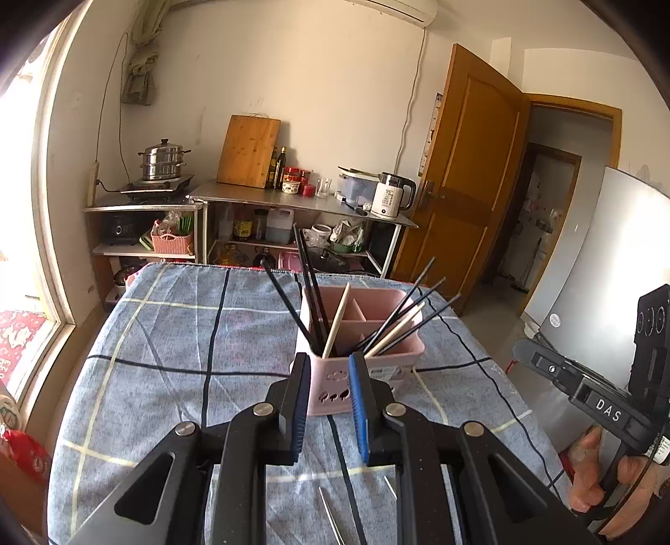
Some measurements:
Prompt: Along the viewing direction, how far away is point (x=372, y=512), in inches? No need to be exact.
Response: I'd say 8 inches.

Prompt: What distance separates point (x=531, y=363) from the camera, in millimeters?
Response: Close to 146 millimeters.

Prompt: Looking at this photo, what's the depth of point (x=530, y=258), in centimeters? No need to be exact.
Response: It's roughly 304 centimeters from the lens.

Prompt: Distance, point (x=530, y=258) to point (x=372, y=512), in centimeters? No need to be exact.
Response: My estimate is 418 centimeters.

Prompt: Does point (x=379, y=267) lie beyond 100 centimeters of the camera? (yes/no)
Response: Yes.

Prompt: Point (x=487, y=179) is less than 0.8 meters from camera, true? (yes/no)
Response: No.

